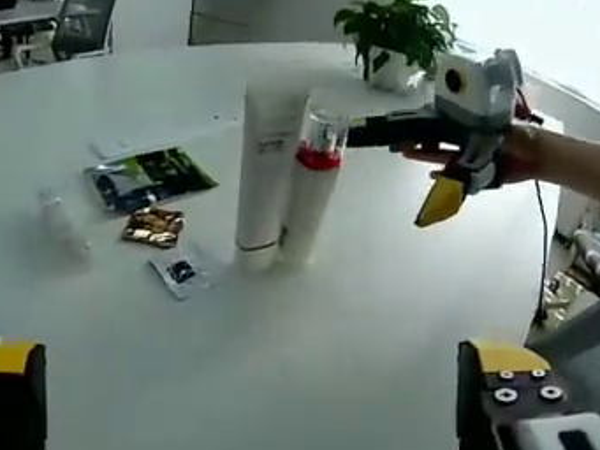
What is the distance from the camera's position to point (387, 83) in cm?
102.6

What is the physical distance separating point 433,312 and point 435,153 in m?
0.167

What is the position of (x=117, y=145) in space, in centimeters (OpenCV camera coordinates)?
(-28.4, -12.1, 51.8)

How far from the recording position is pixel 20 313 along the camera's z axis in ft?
0.846

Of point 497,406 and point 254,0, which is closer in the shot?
point 497,406

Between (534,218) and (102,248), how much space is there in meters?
0.689

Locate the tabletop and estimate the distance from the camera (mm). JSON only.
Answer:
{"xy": [266, 354], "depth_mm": 303}

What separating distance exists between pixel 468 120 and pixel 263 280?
0.254 metres

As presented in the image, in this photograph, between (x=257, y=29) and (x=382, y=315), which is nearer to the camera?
(x=382, y=315)

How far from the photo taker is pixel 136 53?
0.960 m

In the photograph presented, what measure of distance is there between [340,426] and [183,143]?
1.540 ft

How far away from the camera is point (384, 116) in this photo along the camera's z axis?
14.79 inches

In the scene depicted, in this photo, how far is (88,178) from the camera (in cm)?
43.4

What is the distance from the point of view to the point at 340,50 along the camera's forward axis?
5.002 feet

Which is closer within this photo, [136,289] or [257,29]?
[136,289]

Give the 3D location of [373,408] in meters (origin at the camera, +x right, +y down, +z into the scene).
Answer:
(0.064, 0.153, 0.278)

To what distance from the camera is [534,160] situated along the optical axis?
32.3cm

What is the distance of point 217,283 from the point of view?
0.352 metres

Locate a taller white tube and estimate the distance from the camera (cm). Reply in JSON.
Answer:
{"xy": [263, 171], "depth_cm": 30.3}
